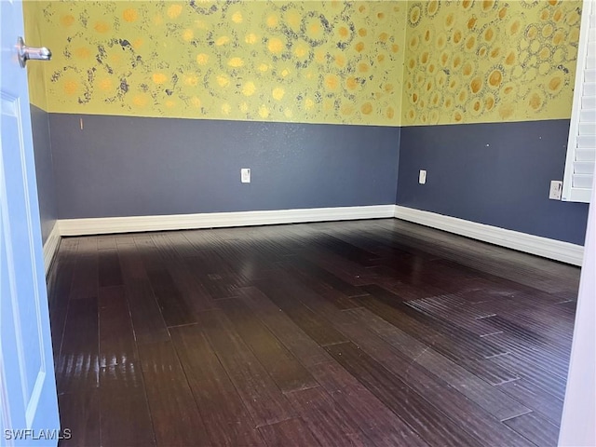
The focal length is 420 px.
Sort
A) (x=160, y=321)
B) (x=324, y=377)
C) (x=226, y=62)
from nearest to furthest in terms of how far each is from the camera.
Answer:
(x=324, y=377) < (x=160, y=321) < (x=226, y=62)

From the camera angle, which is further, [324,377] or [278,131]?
[278,131]

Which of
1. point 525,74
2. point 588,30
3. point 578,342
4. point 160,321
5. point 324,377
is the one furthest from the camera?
point 525,74

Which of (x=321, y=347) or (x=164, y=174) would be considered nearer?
(x=321, y=347)

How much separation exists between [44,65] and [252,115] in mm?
1461

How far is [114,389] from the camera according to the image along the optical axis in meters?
1.20

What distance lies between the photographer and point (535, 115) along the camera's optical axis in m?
2.71

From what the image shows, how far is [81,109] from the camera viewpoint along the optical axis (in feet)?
9.62

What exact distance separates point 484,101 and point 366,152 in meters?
1.11

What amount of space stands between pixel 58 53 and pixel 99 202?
1.03 metres

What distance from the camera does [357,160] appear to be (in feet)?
12.6

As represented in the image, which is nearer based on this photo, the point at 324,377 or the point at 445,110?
the point at 324,377

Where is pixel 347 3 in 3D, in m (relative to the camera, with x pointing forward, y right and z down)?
(3.53, 0.42, -1.86)

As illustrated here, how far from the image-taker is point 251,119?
3395 millimetres

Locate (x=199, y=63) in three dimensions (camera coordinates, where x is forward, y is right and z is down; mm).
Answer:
(3162, -742, -1206)

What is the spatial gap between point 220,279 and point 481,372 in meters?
1.30

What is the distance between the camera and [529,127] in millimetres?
2750

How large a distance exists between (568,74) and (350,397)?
7.79 ft

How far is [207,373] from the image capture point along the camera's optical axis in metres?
1.29

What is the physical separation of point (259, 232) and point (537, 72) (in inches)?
86.1

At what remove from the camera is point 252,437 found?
3.35 ft

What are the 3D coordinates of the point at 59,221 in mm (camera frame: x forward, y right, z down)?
(2957, -1686, -16)

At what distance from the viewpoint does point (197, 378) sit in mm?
1264
